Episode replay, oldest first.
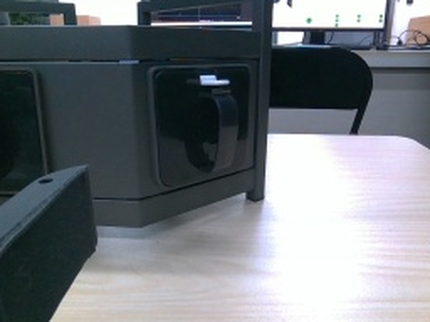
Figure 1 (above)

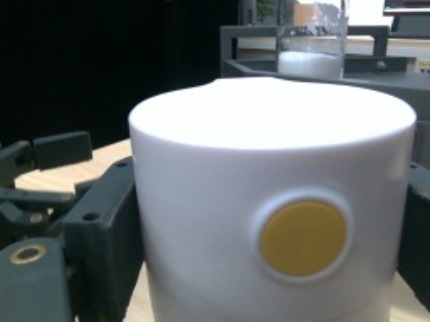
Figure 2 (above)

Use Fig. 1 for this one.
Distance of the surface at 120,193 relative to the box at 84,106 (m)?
Around 0.052 m
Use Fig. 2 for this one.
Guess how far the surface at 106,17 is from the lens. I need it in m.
Around 1.487 m
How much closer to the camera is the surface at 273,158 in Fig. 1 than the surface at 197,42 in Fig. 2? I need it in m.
1.219 m
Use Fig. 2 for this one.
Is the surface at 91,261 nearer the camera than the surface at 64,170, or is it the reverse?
The surface at 91,261
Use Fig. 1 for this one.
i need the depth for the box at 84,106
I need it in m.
Around 0.199 m
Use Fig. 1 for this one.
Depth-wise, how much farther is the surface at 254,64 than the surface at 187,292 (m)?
Around 0.065 m
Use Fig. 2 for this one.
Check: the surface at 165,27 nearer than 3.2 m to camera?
Yes
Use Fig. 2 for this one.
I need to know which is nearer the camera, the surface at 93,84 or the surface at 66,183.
The surface at 66,183
